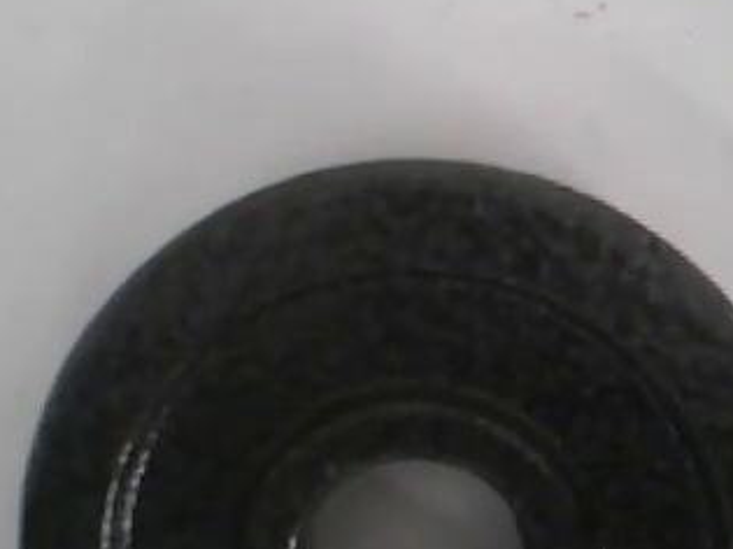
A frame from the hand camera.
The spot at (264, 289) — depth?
5.0 inches.
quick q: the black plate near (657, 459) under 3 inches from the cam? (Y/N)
N.
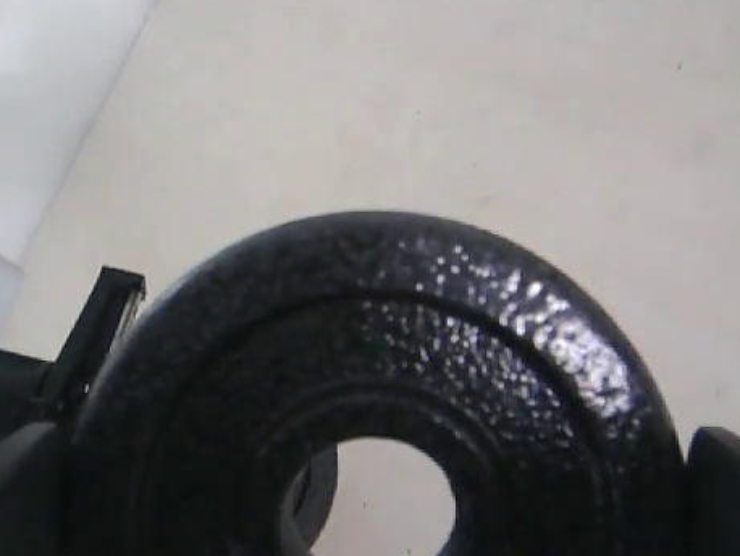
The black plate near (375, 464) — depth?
16.9 inches.
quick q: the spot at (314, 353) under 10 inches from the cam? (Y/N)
Y.
